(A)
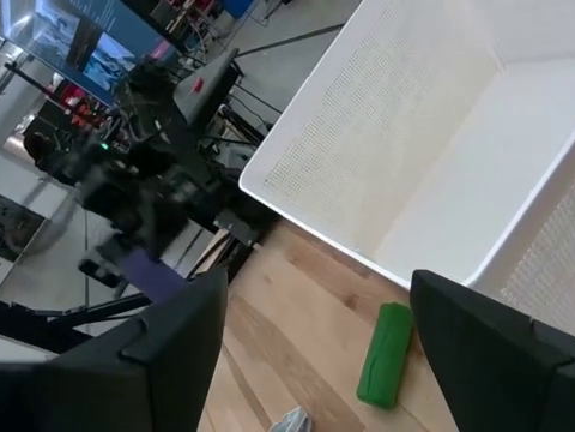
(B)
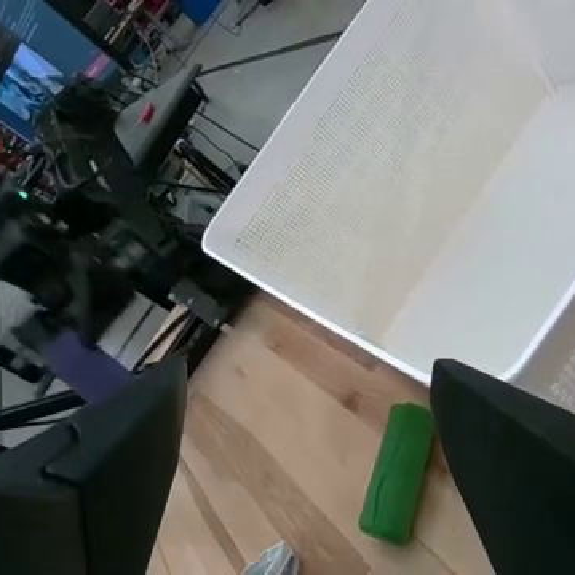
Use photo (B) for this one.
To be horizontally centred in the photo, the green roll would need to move left.
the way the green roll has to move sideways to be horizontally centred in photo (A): left.
